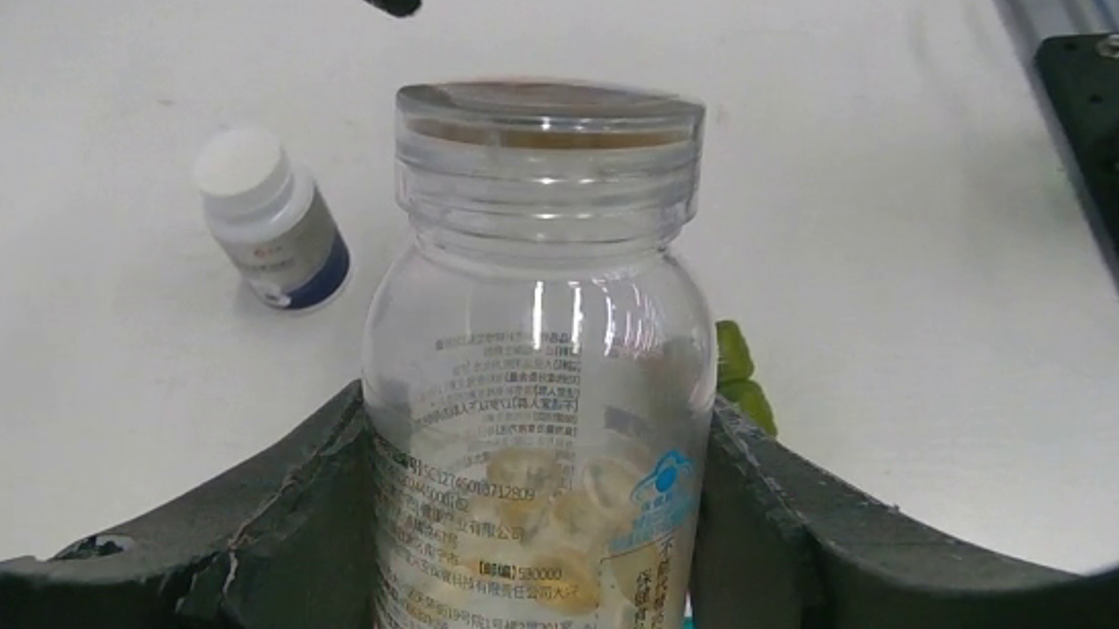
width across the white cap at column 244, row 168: 0.04 m
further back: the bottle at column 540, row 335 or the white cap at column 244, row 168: The white cap
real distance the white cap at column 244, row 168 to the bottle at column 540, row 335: 0.27 m
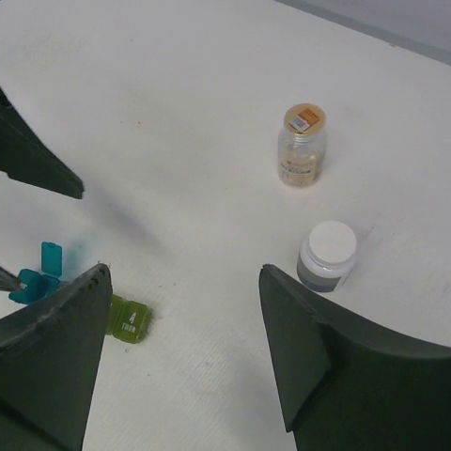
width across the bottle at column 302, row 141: 0.05 m
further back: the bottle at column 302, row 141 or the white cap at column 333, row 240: The bottle
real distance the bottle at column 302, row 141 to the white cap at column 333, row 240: 0.11 m
